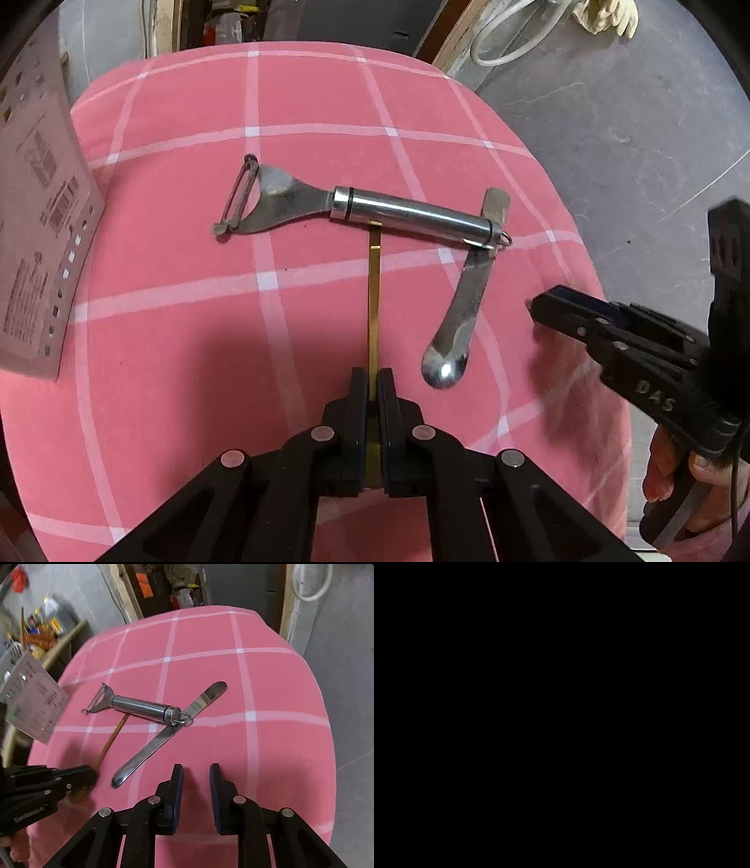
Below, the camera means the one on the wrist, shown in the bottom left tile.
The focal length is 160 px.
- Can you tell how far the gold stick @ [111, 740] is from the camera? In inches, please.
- 6.6 inches
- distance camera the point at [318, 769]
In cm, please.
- 9.5 centimeters
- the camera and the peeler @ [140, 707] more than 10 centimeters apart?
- yes
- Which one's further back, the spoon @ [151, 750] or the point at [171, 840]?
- the spoon @ [151, 750]
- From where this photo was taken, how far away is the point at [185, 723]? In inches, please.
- 6.1 inches
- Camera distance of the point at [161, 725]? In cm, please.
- 16.3 centimeters
